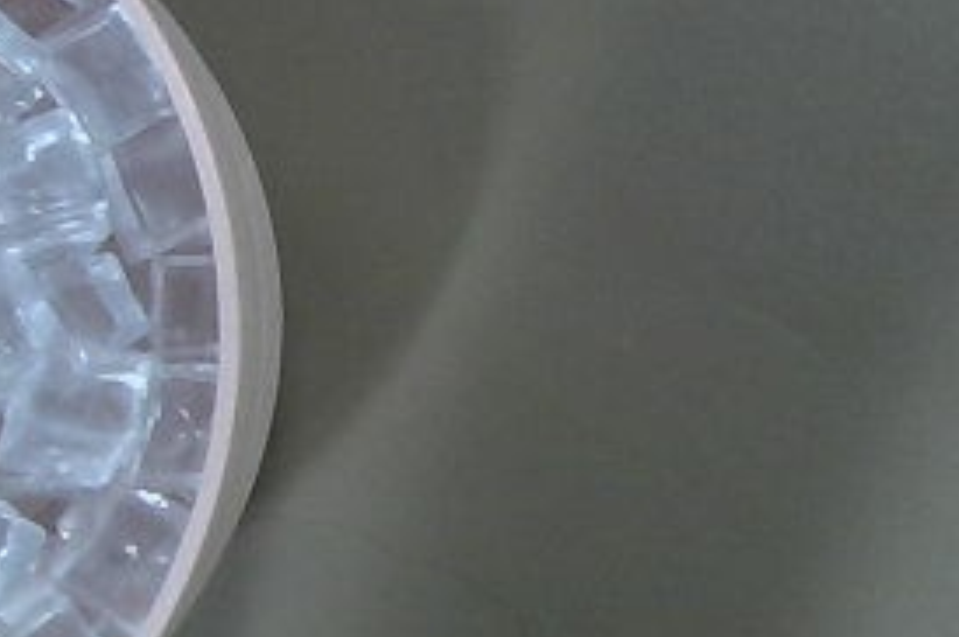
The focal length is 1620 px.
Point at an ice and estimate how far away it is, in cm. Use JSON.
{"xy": [71, 435], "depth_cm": 31.3}
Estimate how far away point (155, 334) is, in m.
0.318
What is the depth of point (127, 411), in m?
0.315
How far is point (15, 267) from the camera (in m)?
0.317
